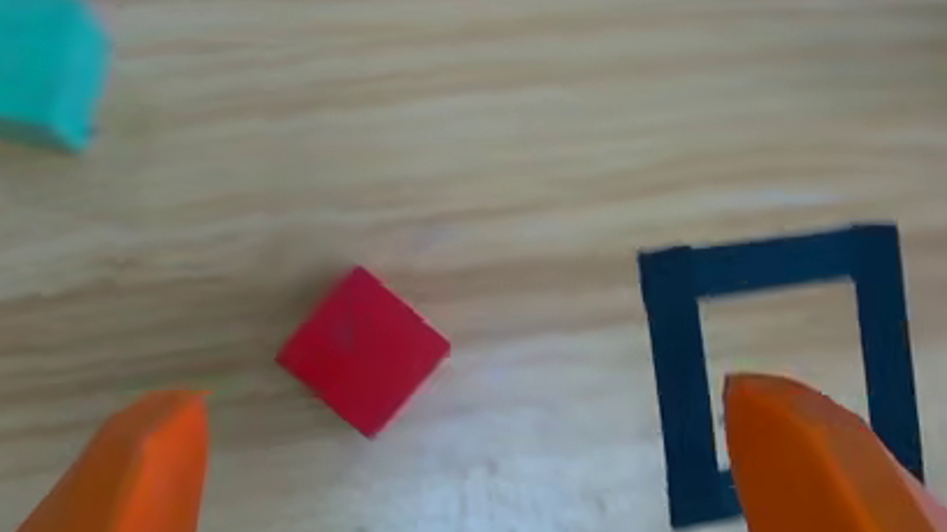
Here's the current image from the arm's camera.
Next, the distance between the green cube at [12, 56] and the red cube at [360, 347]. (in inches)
5.4in
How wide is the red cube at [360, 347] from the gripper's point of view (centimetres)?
4.0cm
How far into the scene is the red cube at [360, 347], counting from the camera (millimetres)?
284mm
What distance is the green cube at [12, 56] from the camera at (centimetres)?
27.2cm
